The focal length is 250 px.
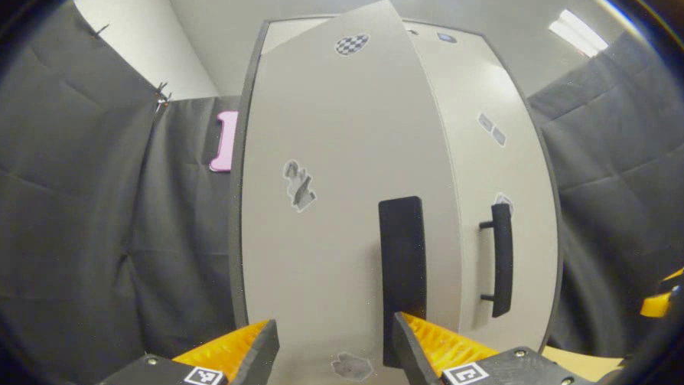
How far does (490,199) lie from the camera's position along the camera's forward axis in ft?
0.959

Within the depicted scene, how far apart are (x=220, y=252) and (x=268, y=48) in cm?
77.7

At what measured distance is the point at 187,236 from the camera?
0.785 meters

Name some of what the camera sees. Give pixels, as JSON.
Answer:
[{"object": "shoe cabinet", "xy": [451, 41]}]

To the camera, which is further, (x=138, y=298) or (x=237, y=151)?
(x=138, y=298)

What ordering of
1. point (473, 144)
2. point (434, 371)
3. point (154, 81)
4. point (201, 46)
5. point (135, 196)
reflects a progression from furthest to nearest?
point (201, 46) → point (154, 81) → point (135, 196) → point (473, 144) → point (434, 371)

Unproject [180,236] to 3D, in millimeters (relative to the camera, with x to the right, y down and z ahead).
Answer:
(-617, 191, 774)

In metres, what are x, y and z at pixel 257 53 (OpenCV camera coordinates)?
(-0.171, -0.330, 0.412)

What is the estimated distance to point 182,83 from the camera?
5.509 ft

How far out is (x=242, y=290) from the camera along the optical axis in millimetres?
297

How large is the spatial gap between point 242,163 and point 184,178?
72.0cm

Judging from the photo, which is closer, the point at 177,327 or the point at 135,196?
the point at 177,327

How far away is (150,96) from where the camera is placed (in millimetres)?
899

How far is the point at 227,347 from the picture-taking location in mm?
90

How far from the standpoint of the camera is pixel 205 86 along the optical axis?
2122 millimetres

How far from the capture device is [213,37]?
5.704 feet

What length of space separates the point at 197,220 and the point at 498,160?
960mm

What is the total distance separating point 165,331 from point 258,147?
910 millimetres
